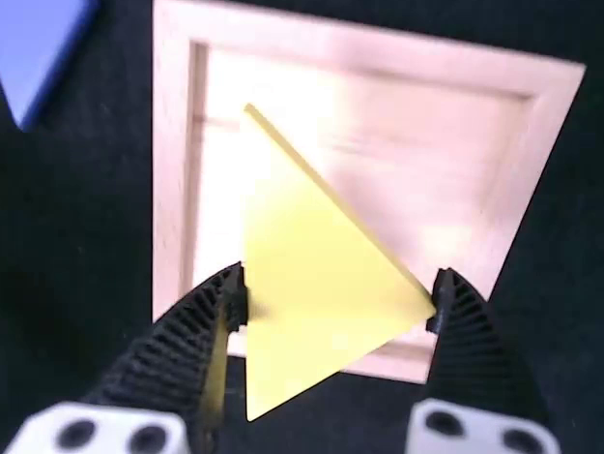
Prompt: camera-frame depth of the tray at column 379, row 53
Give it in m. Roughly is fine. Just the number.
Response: 0.13

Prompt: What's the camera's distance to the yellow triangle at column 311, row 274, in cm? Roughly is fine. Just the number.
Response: 11

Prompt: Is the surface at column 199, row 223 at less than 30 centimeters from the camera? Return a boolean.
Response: true

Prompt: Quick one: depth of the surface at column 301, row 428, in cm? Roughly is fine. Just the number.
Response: 21

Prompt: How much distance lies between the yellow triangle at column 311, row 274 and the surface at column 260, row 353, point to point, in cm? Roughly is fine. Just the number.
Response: 3

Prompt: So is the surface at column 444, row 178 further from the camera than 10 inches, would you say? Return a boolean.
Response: false

